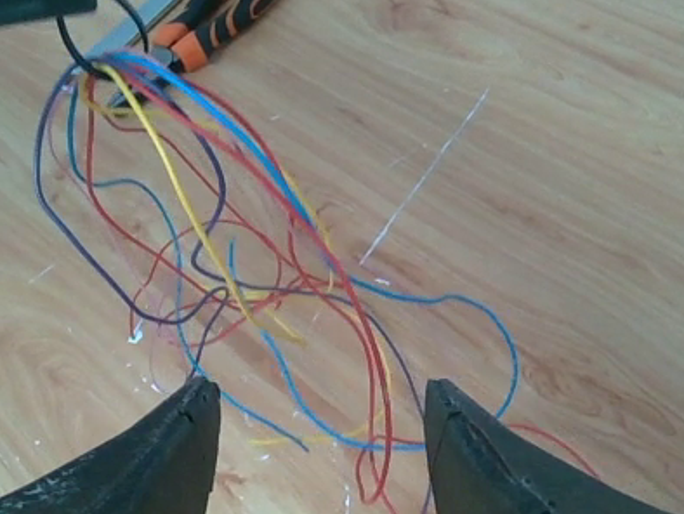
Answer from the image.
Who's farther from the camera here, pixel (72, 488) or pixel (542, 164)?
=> Pixel (542, 164).
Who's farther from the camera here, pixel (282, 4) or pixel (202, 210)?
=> Pixel (282, 4).
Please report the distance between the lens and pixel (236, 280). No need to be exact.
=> 436 millimetres.
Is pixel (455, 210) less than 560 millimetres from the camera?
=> Yep.
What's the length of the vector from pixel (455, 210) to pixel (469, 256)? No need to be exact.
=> 36 millimetres.
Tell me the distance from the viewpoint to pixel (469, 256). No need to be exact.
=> 420 millimetres.
